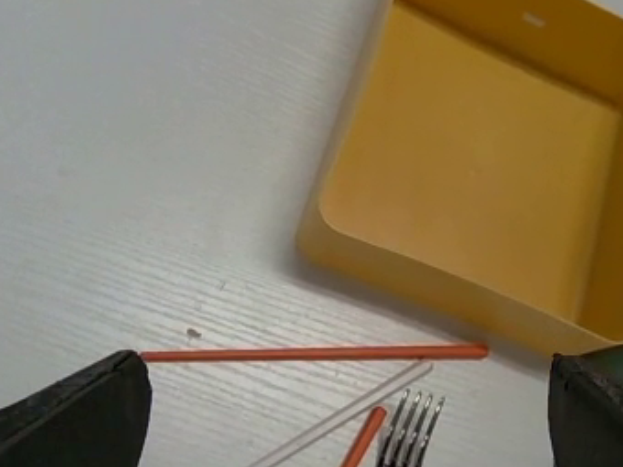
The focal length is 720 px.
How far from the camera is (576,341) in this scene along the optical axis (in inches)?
14.89

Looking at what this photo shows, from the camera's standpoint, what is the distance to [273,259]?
39.2cm

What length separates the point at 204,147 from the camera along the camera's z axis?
40.4cm

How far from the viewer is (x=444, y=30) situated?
0.467 metres

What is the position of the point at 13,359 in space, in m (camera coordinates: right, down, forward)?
(-0.140, 0.060, 0.346)

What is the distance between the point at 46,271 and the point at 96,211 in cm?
3.9

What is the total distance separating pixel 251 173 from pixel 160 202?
0.053 m

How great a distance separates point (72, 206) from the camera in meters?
0.376

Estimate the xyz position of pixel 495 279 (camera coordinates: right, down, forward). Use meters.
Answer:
(0.109, 0.027, 0.418)

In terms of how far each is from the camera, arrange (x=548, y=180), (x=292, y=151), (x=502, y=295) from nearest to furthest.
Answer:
(x=502, y=295)
(x=292, y=151)
(x=548, y=180)

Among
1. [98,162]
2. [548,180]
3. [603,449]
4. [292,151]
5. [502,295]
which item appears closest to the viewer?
[603,449]

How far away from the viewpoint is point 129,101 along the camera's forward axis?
40.2 centimetres

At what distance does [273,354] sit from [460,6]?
9.67 inches

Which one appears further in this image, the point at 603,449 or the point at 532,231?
the point at 532,231

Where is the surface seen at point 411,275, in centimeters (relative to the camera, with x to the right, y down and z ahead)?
(5.2, 2.2, 36.8)

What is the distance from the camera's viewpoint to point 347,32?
0.450m

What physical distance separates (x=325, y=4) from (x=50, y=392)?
377 millimetres

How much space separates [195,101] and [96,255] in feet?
0.338

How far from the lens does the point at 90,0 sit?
0.416 m

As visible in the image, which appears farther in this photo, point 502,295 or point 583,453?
point 502,295

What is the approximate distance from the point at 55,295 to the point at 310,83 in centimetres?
18.7

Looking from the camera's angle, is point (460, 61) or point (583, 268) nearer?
point (583, 268)

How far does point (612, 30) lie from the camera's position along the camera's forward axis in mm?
427
